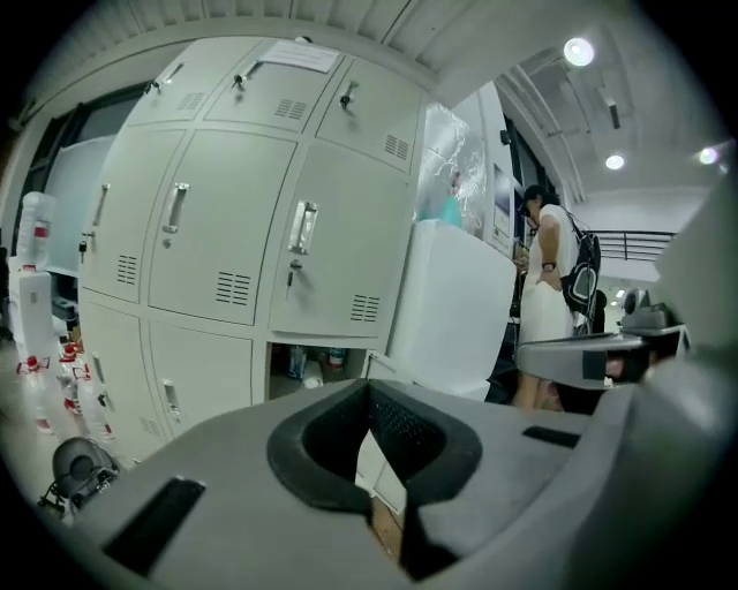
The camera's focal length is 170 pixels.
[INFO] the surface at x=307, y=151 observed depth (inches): 12.1
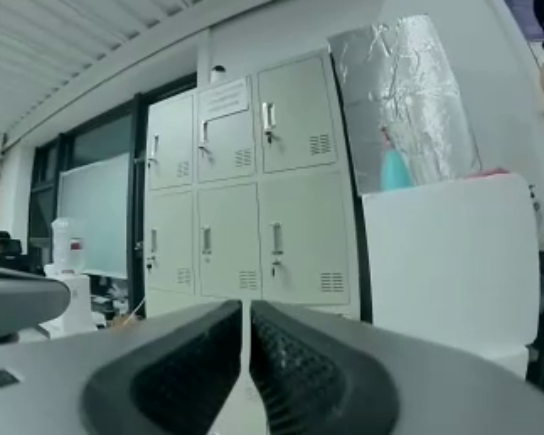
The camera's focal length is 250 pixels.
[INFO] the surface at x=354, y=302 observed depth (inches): 30.5
